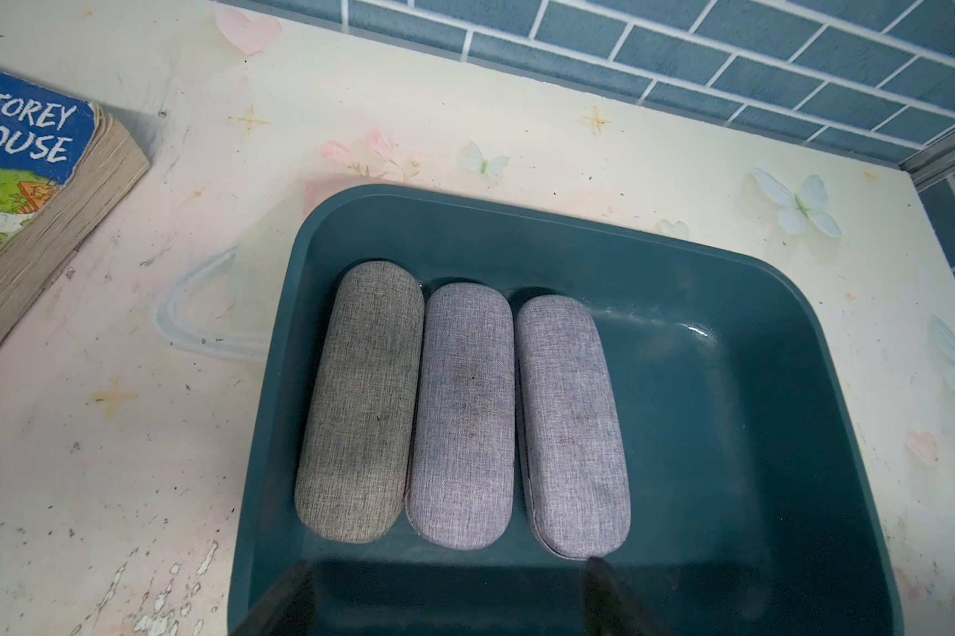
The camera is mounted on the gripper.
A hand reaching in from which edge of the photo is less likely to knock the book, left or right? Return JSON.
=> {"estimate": "right"}
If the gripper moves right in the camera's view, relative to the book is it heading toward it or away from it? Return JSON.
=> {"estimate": "away from it"}
